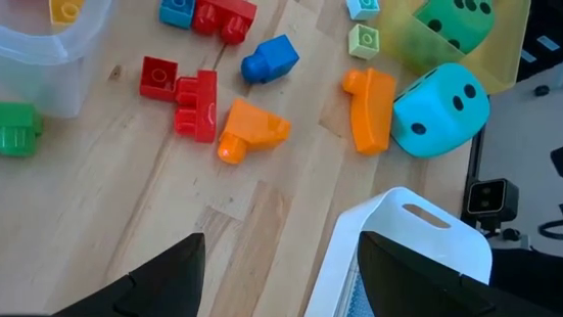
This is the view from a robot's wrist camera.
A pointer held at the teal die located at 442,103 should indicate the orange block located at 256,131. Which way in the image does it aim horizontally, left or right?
left
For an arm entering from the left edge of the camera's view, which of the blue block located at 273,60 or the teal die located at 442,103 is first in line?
the blue block
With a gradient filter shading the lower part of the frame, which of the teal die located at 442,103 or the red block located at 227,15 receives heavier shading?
the teal die
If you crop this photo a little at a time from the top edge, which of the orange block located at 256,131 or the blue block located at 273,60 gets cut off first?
the blue block
